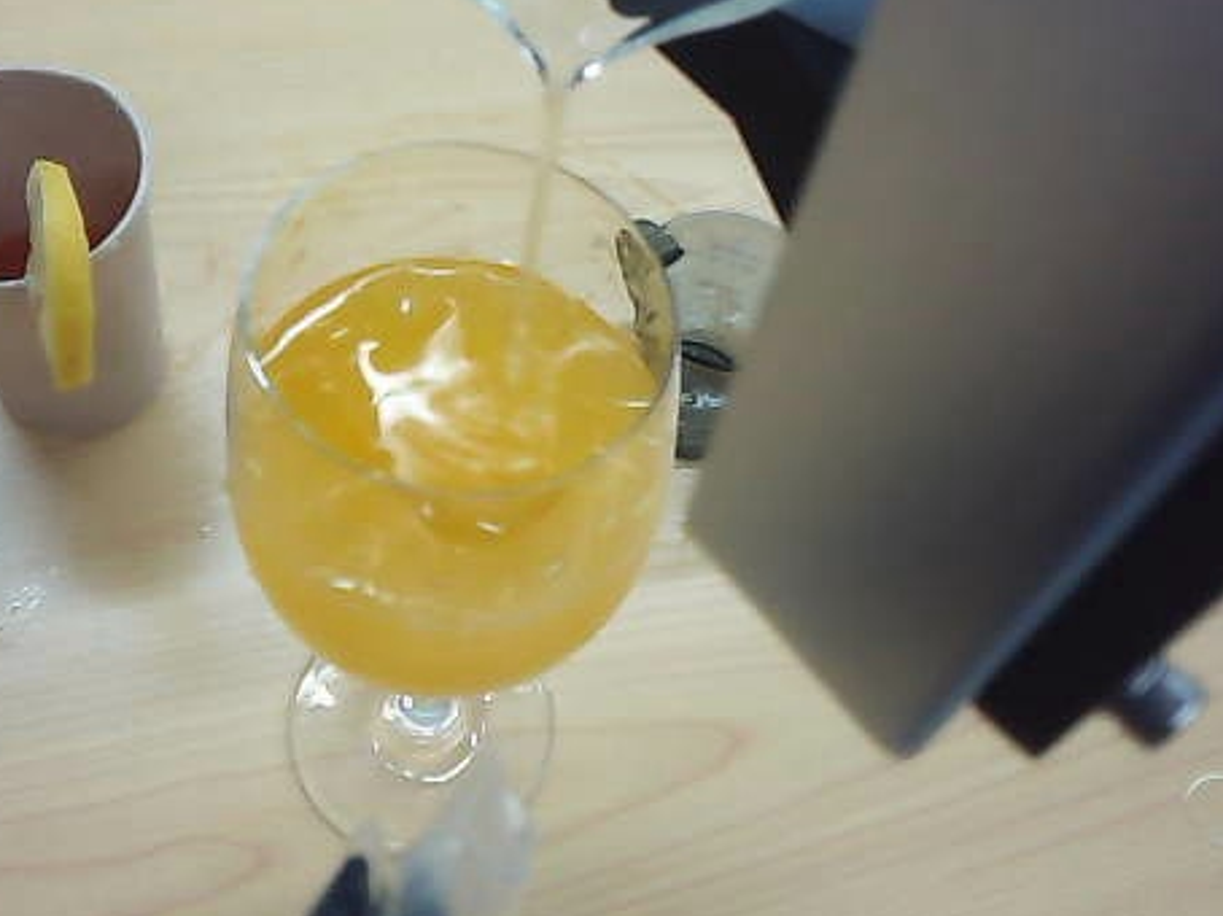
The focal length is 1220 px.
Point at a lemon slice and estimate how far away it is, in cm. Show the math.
Location: (60, 268)
Endpoints: (60, 165), (60, 389)
Span in pixels = 389 - 165 = 224 px
Real span: about 5.2 cm
Depth = focal length * real span / span in pixels = 1220 * 5.2 / 224 = 28.3 cm
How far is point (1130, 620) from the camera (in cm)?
7.4
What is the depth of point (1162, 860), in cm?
34.2
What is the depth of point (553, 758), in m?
0.343
